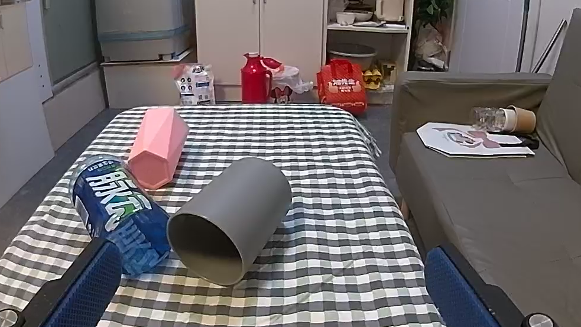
After swapping the positions of the blue labelled bottle seen at (116, 210) and the grey cup seen at (217, 253) in an editor, which side of the grey cup seen at (217, 253) is the blue labelled bottle seen at (116, 210) on, right or left? Right.
Between the grey cup seen at (217, 253) and the blue labelled bottle seen at (116, 210), which would min() with key set to pixel x return, the blue labelled bottle seen at (116, 210) or the grey cup seen at (217, 253)? The blue labelled bottle.
